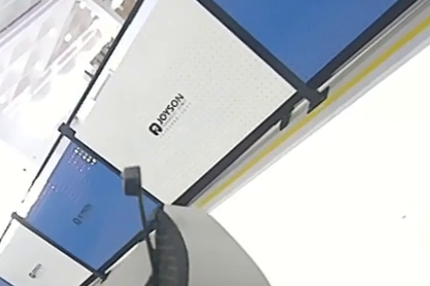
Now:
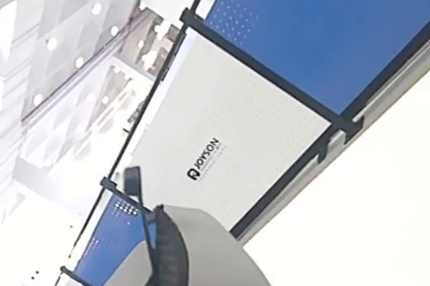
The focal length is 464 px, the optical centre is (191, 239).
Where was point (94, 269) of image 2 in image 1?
[47, 216]
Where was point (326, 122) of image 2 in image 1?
[292, 89]
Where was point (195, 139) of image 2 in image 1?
[160, 92]
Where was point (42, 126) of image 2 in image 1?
out of view
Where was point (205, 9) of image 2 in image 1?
out of view
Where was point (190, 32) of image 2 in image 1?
out of view
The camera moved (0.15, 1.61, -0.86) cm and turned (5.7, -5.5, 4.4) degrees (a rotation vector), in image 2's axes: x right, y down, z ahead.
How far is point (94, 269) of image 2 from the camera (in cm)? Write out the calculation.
Same point in image 1: (47, 216)
Lens distortion: small
With the camera's turn undone = (47, 216) rotated by (-5.7, 5.5, -4.4) degrees = (95, 271)
Shift in y = 271 - 269 = 2 px, too small to triangulate
Estimated depth ≈ 313.6 cm
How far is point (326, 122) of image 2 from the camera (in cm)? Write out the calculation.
Same point in image 1: (292, 89)
Lens distortion: small
With the camera's turn undone = (292, 89) rotated by (-5.7, 5.5, -4.4) degrees = (326, 127)
Shift in y = 127 - 122 = 5 px, too small to triangulate
Estimated depth ≈ 213.4 cm
